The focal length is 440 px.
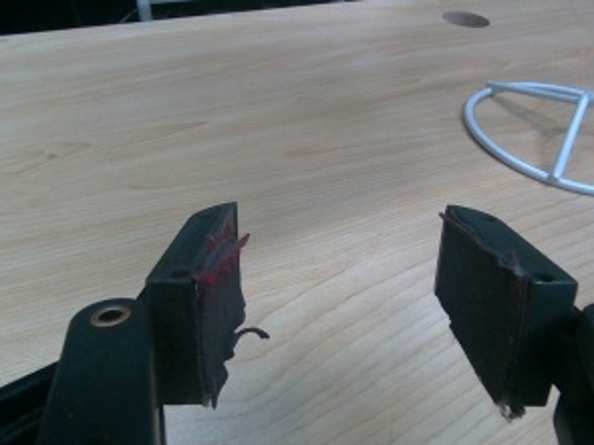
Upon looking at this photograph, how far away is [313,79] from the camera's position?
33.9 cm

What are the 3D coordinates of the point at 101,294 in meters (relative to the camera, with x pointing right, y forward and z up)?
(-0.082, 0.183, -0.030)

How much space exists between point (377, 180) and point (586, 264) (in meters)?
0.112

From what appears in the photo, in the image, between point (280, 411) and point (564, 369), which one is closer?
point (564, 369)

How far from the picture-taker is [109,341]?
6.5cm

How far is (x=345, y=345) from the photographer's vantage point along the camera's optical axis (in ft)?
0.562

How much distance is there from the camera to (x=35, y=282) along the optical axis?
0.611ft

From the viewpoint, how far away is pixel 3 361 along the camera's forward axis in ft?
0.524

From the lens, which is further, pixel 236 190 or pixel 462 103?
pixel 462 103

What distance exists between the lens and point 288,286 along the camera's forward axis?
0.191 metres

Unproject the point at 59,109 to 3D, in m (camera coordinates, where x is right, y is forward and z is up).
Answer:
(-0.157, 0.290, 0.075)

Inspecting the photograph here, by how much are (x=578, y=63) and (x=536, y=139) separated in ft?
0.545

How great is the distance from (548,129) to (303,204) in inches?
7.58

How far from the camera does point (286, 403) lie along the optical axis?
15.3cm

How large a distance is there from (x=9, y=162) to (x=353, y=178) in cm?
19.5

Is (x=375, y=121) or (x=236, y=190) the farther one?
(x=375, y=121)

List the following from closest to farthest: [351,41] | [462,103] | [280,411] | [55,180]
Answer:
[280,411], [55,180], [462,103], [351,41]

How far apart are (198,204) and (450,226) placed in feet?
0.512

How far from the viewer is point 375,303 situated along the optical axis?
186 mm

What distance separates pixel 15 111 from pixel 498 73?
0.367 metres

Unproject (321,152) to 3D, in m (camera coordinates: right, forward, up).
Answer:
(0.015, 0.268, 0.043)

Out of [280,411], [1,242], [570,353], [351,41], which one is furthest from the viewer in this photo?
[351,41]

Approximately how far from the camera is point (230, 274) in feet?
0.297
